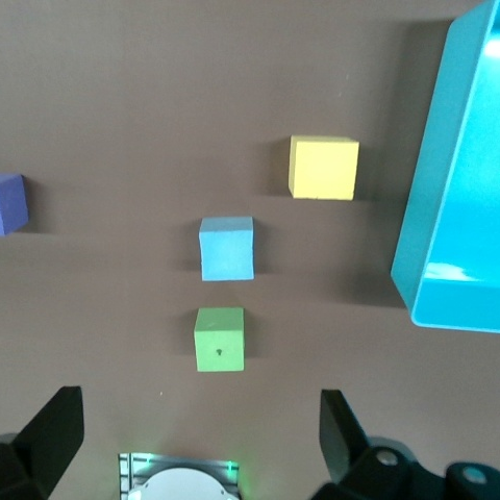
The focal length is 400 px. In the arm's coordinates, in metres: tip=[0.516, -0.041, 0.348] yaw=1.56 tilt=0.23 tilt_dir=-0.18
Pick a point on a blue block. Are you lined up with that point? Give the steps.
Blue block: pixel (225, 236)
Spot straight below the gripper: (231, 203)
Error right in the image ≈ -0.004 m
Error up in the image ≈ -0.024 m
Image right, in the arm's axes = (cos(yaw), sin(yaw)) = (cos(1.56), sin(1.56)) = (0.011, 1.000)
Image up, in the arm's axes = (-sin(yaw), cos(yaw)) = (-1.000, 0.011)
Move = error right × image right + error up × image up = -0.004 × (0.011, 1.000) + (-0.024) × (-1.000, 0.011) = (0.024, -0.004) m
Target = tip + move = (0.516, -0.041) + (0.024, -0.004) = (0.540, -0.045) m
Distance to move = √(0.024² + (-0.004)²) = 0.024 m
Lined up (within 0.02 m)? 0.024 ≥ 0.02, so no
